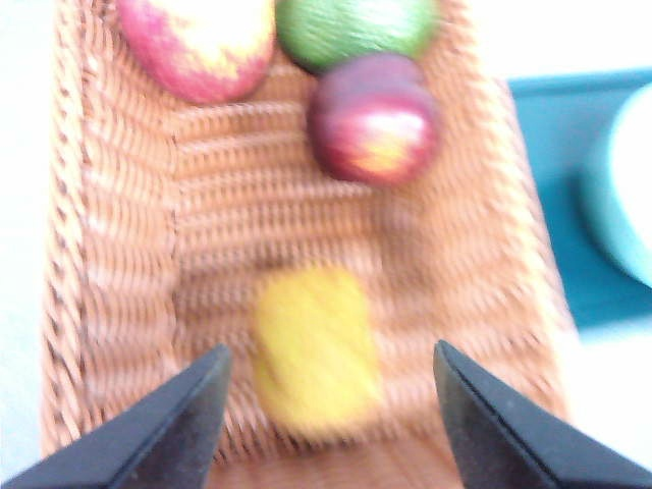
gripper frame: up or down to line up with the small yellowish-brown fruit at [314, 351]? Down
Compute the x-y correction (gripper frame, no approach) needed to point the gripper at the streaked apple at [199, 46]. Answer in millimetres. Left: 60 millimetres, up: 81 millimetres
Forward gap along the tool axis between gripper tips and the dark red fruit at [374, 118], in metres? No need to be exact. Approx. 0.10 metres
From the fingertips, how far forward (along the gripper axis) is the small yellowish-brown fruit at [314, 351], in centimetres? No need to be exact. Approx. 5 centimetres
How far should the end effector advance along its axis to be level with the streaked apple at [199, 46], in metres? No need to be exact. Approx. 0.12 metres
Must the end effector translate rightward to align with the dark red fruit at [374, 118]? Yes
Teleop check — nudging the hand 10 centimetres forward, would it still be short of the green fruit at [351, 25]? Yes
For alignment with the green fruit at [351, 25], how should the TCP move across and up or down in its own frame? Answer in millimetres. Right: 8 millimetres, up: 91 millimetres
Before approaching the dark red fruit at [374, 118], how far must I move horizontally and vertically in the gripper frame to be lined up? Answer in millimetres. Right: 17 millimetres, up: 52 millimetres
